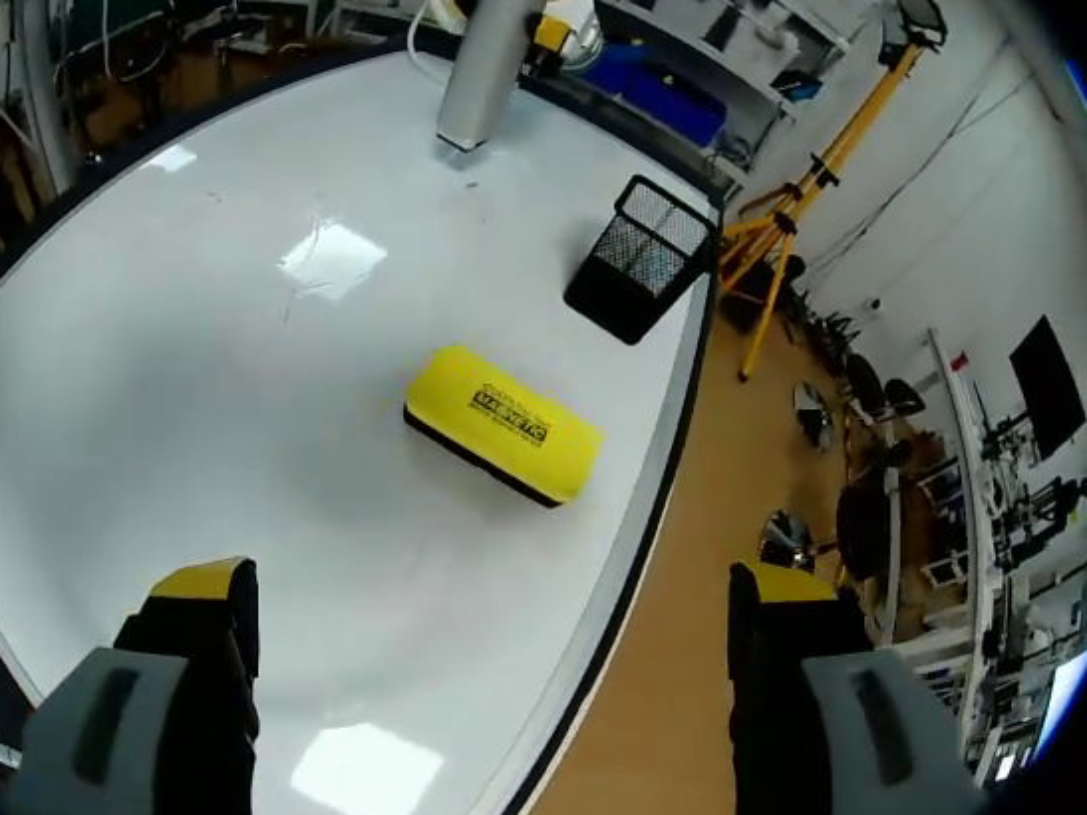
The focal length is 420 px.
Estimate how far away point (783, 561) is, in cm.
115.1
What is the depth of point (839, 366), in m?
1.921
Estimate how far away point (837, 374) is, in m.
1.926
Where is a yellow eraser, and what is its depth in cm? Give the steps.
Location: (467, 406)
Edge pixels: (420, 376), (587, 476)
Size in the image = √((587 - 420)² + (476 - 376)²) = 195 px
Real size ≈ 10.8 cm
Depth = focal length × real size / size in the image = 420 × 10.8 / 195 = 23.3 cm
